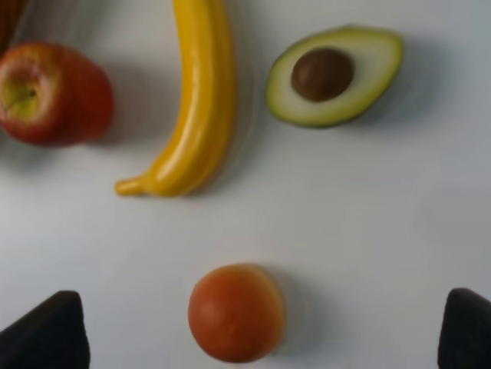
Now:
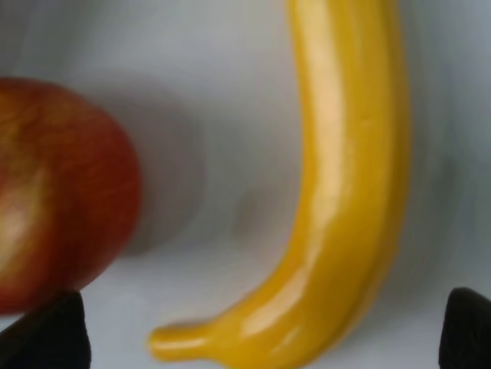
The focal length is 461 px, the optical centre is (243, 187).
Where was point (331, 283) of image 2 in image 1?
[188, 135]
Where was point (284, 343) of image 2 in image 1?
[169, 169]
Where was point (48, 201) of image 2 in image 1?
[60, 85]
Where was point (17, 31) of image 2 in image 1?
[64, 29]
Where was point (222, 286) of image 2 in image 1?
[154, 160]
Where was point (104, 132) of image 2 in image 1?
[93, 67]
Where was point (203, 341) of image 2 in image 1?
[139, 182]
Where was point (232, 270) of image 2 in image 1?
[160, 151]
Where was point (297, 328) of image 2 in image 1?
[174, 160]
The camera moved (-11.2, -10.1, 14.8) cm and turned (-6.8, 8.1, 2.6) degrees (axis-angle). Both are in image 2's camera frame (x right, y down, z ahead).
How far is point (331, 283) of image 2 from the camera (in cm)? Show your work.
In image 1: (188, 135)
Lens distortion: small
With the camera's turn undone = (188, 135) rotated by (6.8, -8.1, -2.6) degrees = (115, 80)
Shift in x = 115 - 331 = -216 px
Pixels from centre = 115 - 243 = -128 px
Depth = (focal length · move right - pixels from centre · move ahead) / shift = (461 · (-11.2) - (-128) · 14.8) / (-216) = (-5163.2 - (-1894.4)) / (-216) = -3268.8 / (-216) = 15.1 cm
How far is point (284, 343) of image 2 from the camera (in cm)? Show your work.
In image 1: (169, 169)
Lens distortion: small
With the camera's turn undone = (169, 169) rotated by (6.8, -8.1, -2.6) degrees = (97, 117)
Shift in y = 117 - 343 = -226 px
Pixels from centre = 117 - 187 = -70 px
Depth = (focal length · move down - pixels from centre · move ahead) / shift = (461 · (-10.1) - (-70) · 14.8) / (-226) = (-4656.1 - (-1036)) / (-226) = -3620.1 / (-226) = 16.0 cm
